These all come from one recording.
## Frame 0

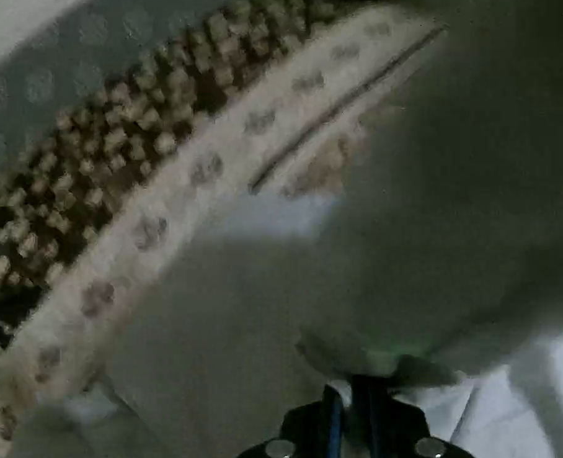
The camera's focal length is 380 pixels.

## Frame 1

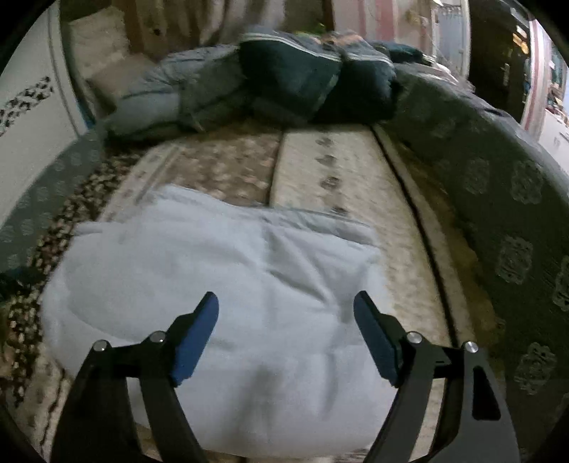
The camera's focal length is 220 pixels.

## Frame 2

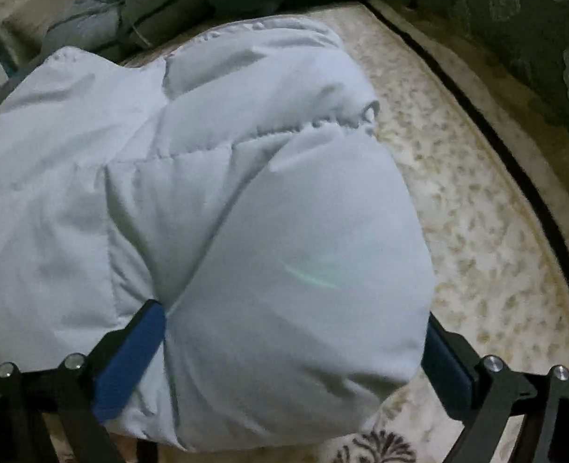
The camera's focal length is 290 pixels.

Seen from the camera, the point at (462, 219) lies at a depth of 0.179 m.
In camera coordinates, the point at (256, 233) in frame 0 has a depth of 0.270 m.
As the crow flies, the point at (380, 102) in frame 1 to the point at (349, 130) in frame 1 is 0.156 m.
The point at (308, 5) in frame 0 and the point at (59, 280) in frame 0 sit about 0.761 m from each other.
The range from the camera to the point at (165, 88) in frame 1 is 0.775 m.
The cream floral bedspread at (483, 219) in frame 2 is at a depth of 0.174 m.
